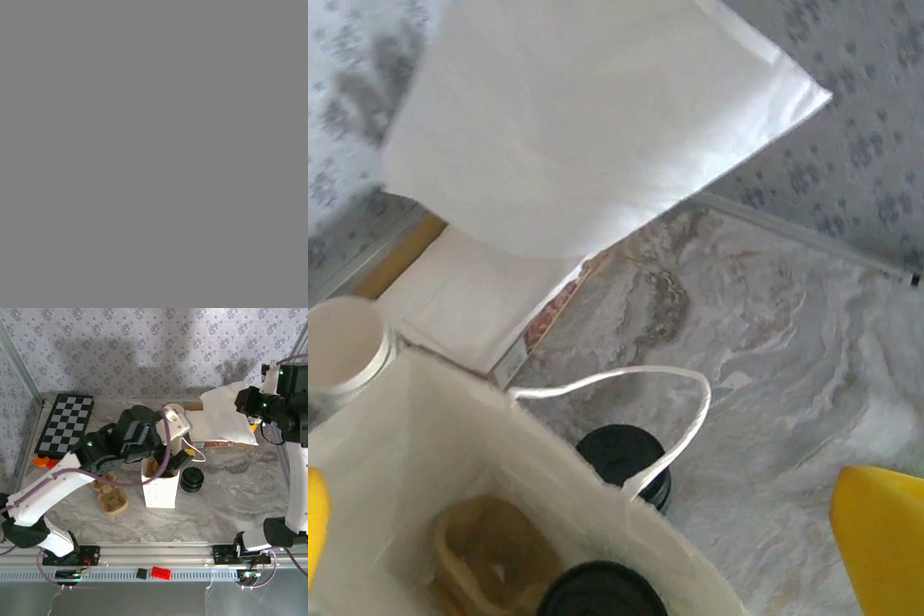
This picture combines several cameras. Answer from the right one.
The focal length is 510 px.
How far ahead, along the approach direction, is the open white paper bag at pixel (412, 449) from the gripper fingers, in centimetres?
About 18.6 centimetres, forward only.

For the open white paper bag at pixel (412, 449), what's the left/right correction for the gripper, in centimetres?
10.7 centimetres to the left to line up with the open white paper bag at pixel (412, 449).

